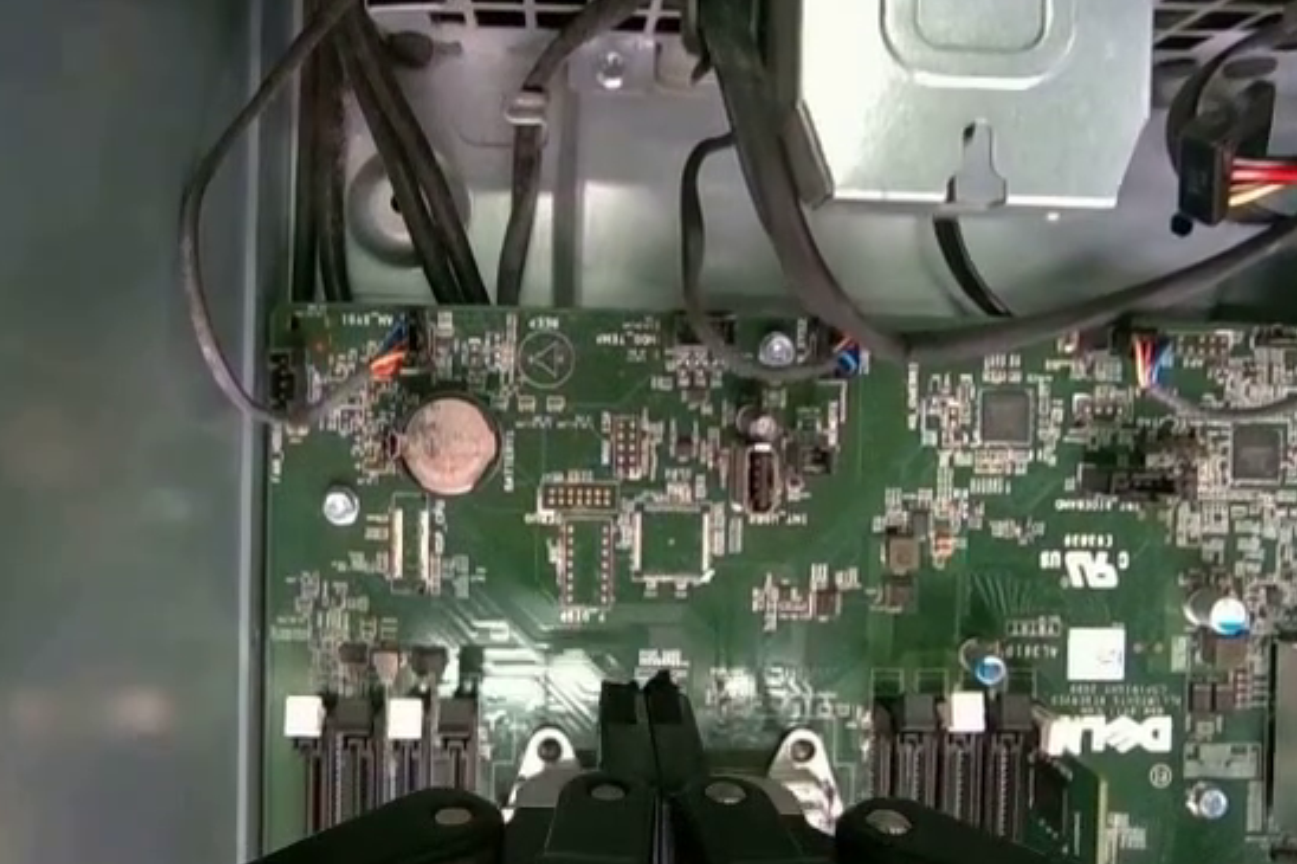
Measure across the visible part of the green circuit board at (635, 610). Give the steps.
Actual size: about 22.9 cm
Endpoints: (265, 592), (1289, 642)
Size in pixels = sqrt((1289 - 265)^2 + (642 - 592)^2) = 1025 px
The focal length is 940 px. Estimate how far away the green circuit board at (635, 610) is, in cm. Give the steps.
Distance from the camera = focal length * actual size / size in pixels = 940 * 22.9 / 1025 = 21.0 cm
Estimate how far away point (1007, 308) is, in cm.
22.1
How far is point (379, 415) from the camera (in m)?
0.20
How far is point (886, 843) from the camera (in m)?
0.10
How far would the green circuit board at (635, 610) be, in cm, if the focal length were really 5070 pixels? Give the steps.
Distance from the camera = focal length * actual size / size in pixels = 5070 * 22.9 / 1025 = 113.3 cm
